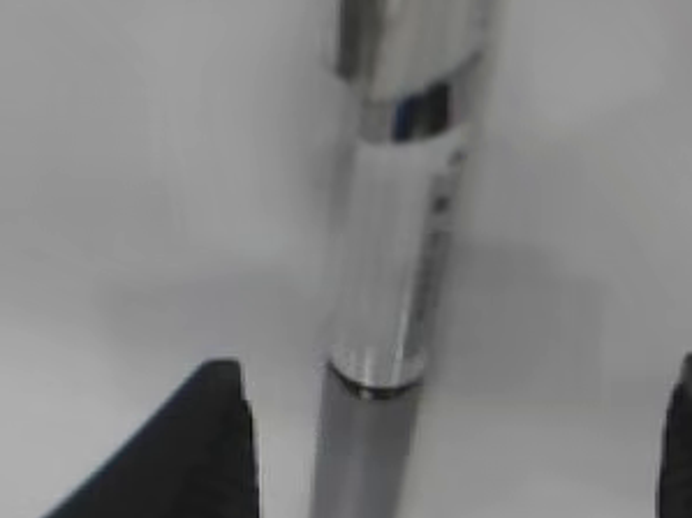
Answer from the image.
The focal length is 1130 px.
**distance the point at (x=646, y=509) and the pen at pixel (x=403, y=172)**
Somewhere around 7.0 cm.

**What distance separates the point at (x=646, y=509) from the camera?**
It's about 16.3 cm away.

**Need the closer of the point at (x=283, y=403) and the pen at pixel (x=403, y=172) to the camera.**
I'd say the pen at pixel (x=403, y=172).

